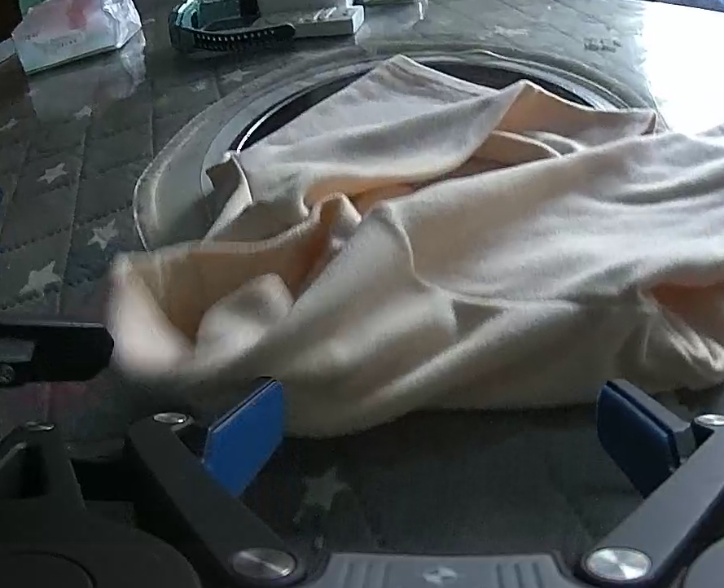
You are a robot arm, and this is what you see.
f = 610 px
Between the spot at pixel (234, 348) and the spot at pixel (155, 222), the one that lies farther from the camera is the spot at pixel (155, 222).
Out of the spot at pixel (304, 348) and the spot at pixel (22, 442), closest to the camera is the spot at pixel (22, 442).
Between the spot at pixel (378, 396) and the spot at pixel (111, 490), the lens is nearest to the spot at pixel (111, 490).
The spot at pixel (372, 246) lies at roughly 190 mm from the camera.
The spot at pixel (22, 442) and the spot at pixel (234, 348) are 94 mm apart.
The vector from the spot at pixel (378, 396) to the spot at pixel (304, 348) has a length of 29 mm.
